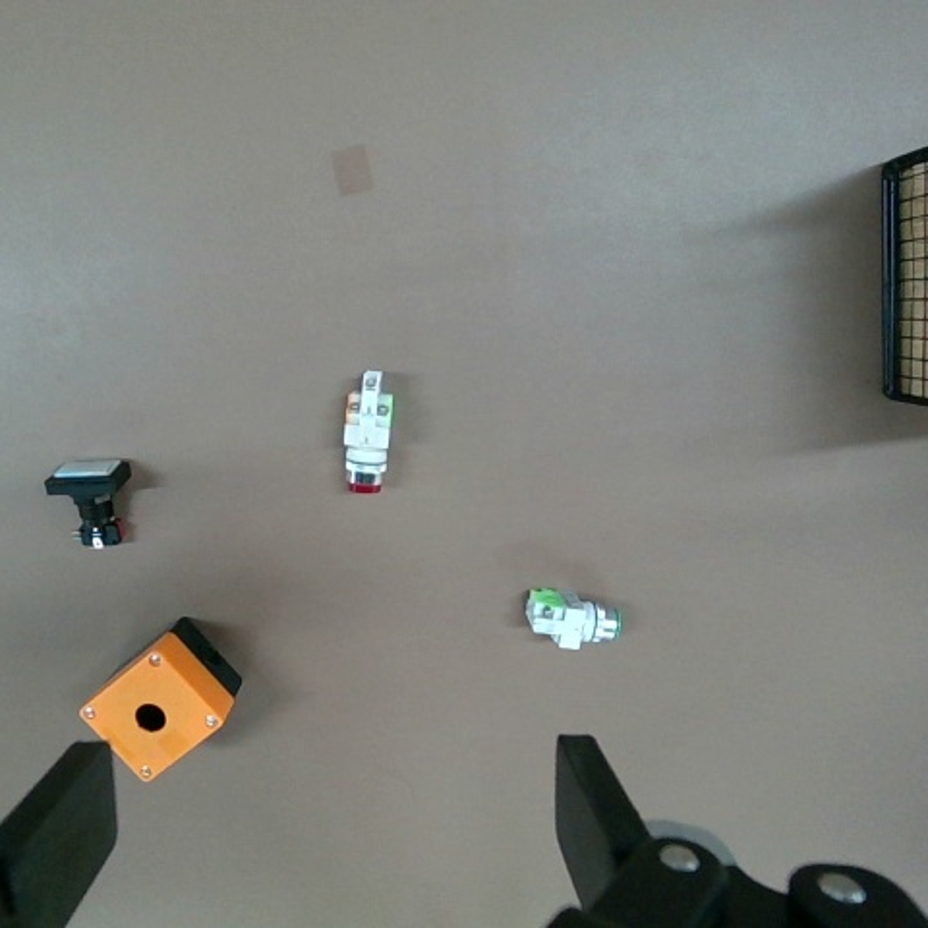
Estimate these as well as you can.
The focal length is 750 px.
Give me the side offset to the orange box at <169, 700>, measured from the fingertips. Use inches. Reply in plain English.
The lateral move that lines the hand up with the orange box at <169, 700> is 5.6 inches left.
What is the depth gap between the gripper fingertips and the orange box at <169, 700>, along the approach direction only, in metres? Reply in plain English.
The along-axis distance from the fingertips to the orange box at <169, 700> works out to 0.343 metres.
